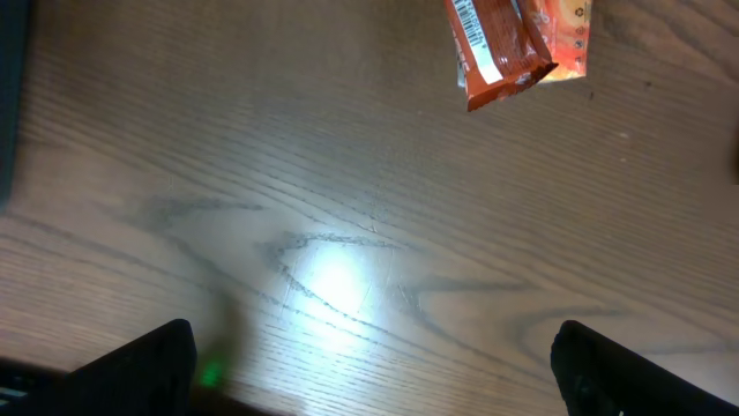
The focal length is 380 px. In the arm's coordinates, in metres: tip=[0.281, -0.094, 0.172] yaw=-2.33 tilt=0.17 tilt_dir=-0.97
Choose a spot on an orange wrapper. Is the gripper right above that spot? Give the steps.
Orange wrapper: pixel (515, 46)
Spot straight below the gripper: (362, 182)
Offset right in the picture: about 0.081 m
Offset up in the picture: about 0.086 m
Picture right, in the arm's axes = (cos(yaw), sin(yaw)) = (cos(-2.33), sin(-2.33)) = (-0.688, -0.725)
Picture up, in the arm's axes = (-sin(yaw), cos(yaw)) = (0.725, -0.688)
Move = offset right * picture right + offset up * picture up = 0.081 * (-0.688, -0.725) + 0.086 * (0.725, -0.688) = (0.007, -0.118) m
New position = tip + move = (0.281, -0.094) + (0.007, -0.118) = (0.288, -0.212) m
Distance to move = sqrt(0.007^2 + (-0.118)^2) = 0.118 m
Lined up (within 0.02 m)? 0.118 >= 0.02, so no
